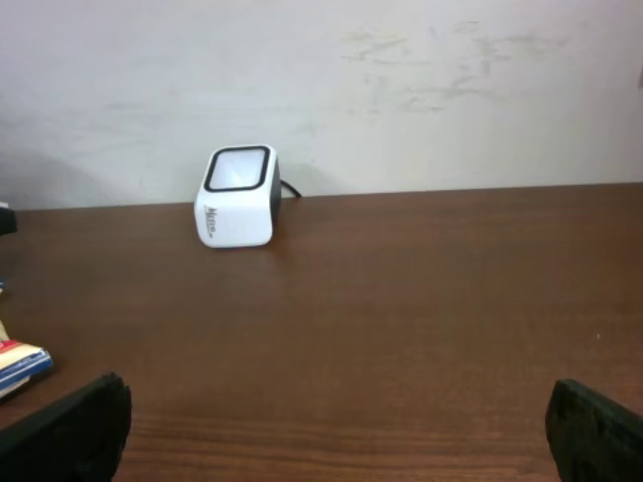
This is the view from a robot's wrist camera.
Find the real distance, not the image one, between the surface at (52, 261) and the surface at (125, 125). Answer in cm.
About 20.8 cm, straight-line.
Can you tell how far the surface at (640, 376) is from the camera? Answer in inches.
It's roughly 11.7 in from the lens.
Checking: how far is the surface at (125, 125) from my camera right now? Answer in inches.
I'd estimate 24.1 in.
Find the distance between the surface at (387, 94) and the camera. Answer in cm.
54.8 cm, roughly.
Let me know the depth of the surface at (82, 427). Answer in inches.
It's 3.1 in away.
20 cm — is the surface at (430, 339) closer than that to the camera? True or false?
false
